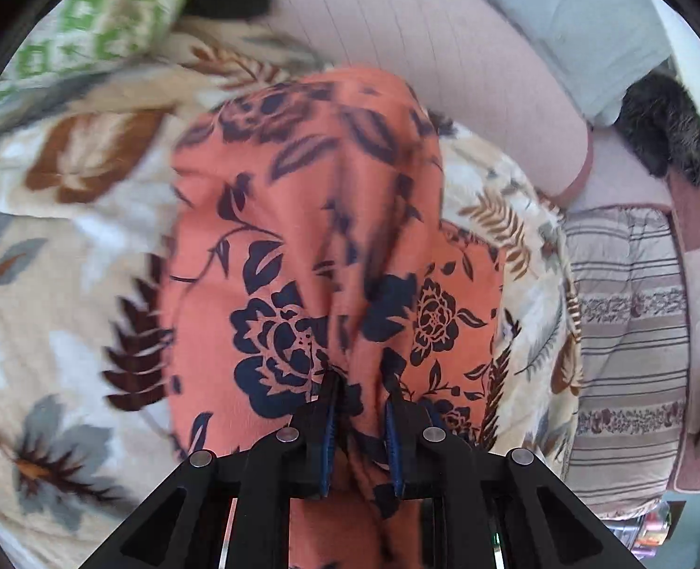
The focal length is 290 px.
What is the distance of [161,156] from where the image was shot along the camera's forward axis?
182mm

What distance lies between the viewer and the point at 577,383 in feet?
1.47

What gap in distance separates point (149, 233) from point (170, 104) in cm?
13.6

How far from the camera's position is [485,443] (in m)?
0.35

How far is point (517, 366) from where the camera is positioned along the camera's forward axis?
0.40 m

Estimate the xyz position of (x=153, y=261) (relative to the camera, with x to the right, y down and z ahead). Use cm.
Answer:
(-13.2, -1.7, 16.2)

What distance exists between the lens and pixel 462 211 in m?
0.37

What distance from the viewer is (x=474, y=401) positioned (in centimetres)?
25.7

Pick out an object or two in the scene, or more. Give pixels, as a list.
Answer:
- green-and-white pillow (90, 33)
- orange garment (319, 229)
- striped pillow (633, 341)

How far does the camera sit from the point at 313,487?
0.180ft

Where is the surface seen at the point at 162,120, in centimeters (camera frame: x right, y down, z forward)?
(-16.7, -14.8, 18.6)

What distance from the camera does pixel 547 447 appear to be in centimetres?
40.6
